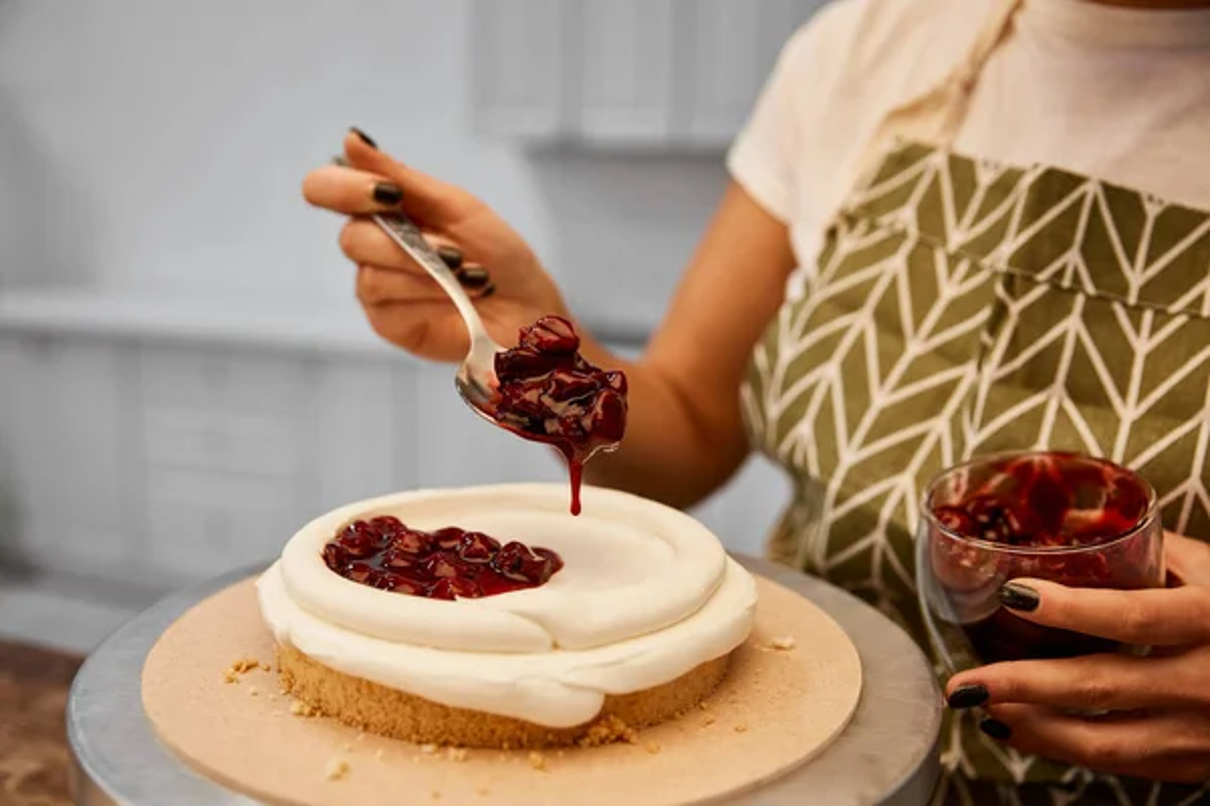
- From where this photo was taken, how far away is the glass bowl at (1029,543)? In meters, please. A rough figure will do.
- Around 0.80 m
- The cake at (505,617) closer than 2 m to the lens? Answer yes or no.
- Yes
